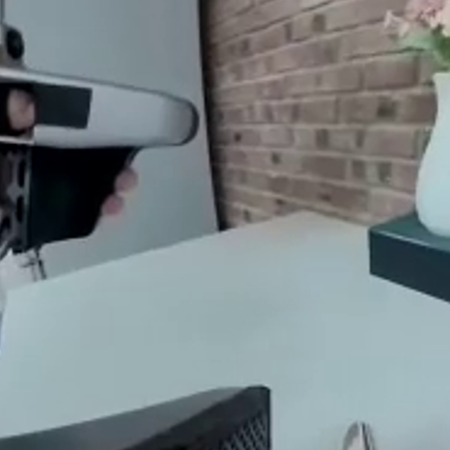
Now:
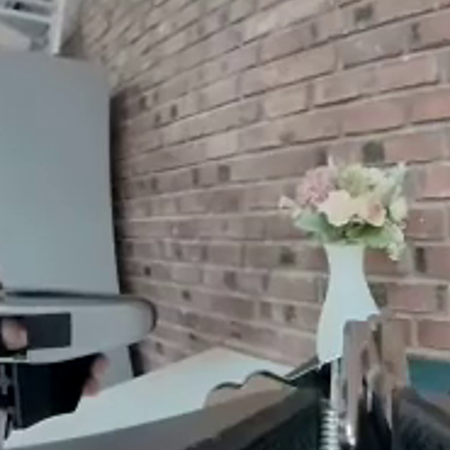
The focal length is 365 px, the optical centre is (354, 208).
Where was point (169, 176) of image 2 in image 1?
[260, 35]
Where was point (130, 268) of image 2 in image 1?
[220, 137]
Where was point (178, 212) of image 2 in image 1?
[269, 72]
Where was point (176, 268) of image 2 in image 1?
[266, 131]
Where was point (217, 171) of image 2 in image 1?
[312, 22]
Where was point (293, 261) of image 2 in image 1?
[391, 113]
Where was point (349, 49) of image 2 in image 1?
out of view
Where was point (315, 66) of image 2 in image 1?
out of view
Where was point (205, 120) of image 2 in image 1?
out of view
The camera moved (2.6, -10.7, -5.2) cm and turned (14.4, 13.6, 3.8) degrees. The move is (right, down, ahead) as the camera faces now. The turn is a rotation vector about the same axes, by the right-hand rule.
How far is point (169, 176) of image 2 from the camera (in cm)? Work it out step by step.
In image 1: (260, 35)
Lens distortion: too large to triangulate
Depth ≈ 90.8 cm
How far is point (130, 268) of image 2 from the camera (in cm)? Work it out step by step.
In image 1: (220, 137)
Lens distortion: too large to triangulate
Depth ≈ 105.5 cm
